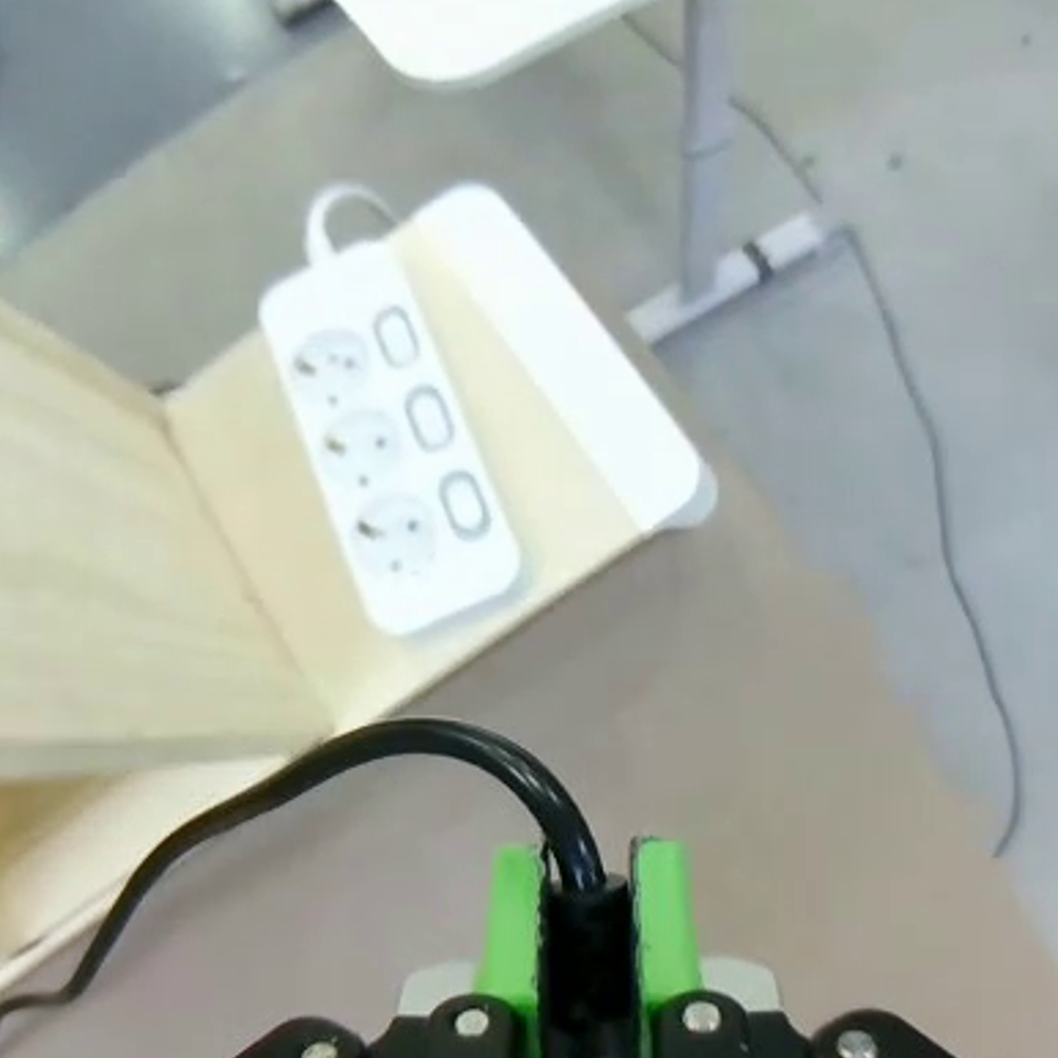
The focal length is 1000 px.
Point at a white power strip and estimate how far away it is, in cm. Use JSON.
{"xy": [420, 527], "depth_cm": 41.0}
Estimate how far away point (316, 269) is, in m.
0.43
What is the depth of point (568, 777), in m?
0.48
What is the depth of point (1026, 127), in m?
1.41
